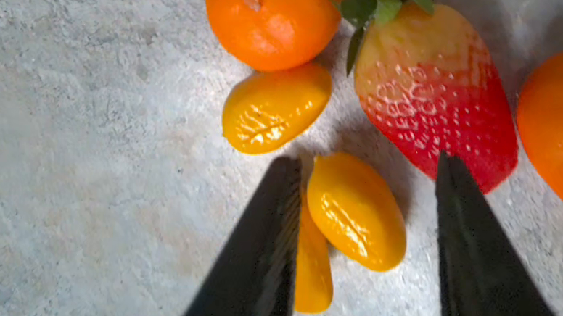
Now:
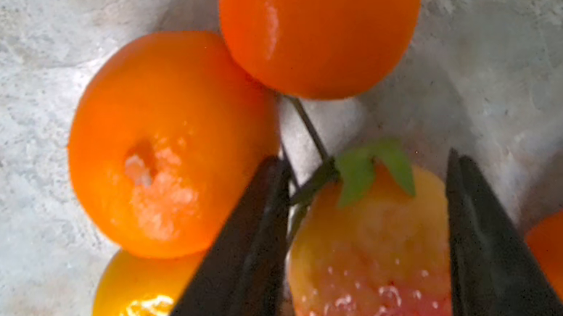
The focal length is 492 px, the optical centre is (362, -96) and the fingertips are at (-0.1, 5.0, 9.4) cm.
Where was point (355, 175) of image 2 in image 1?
[387, 1]
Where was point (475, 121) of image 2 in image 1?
out of view
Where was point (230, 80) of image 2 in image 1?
out of view
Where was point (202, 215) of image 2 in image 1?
[295, 39]
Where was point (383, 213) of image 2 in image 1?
[409, 26]
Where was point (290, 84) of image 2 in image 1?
out of view
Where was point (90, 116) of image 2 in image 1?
out of view
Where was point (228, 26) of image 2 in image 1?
out of view
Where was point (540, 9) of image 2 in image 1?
out of view
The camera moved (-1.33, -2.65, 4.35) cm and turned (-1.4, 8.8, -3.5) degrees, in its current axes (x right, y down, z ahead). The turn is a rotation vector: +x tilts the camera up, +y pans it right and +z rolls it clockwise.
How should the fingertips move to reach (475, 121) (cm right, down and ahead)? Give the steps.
In image 1: out of view, so can't triangulate
Estimated depth ≈ 12.4 cm
Right of the camera ≈ 2.8 cm
Down from the camera ≈ 5.1 cm
Offset = (right, down, depth) - fingertips = (2.8, 5.1, 12.4) - (-0.1, 5.0, 9.4) = (2.9, 0.1, 3.0) cm
Is that point where the fingertips would close? no
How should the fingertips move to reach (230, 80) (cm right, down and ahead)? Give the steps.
In image 1: out of view, so can't triangulate
Estimated depth ≈ 10.1 cm
Right of the camera ≈ -2.7 cm
Down from the camera ≈ 3.4 cm
Offset = (right, down, depth) - fingertips = (-2.7, 3.4, 10.1) - (-0.1, 5.0, 9.4) = (-2.6, -1.6, 0.7) cm
Is that point where the fingertips would close? maybe
